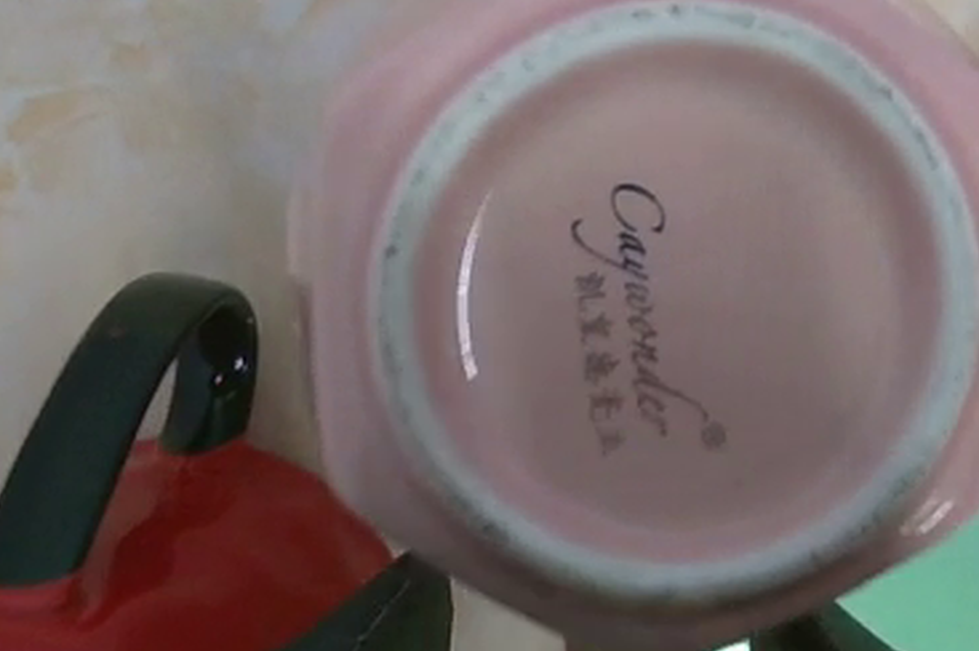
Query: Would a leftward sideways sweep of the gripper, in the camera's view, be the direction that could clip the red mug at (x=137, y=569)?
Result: Yes.
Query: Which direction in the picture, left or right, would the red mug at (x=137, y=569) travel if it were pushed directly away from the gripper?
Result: Left.
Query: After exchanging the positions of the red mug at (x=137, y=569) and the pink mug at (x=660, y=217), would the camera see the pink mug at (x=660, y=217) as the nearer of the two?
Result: No.
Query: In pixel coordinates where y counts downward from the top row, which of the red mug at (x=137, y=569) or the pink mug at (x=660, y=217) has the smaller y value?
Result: The pink mug.
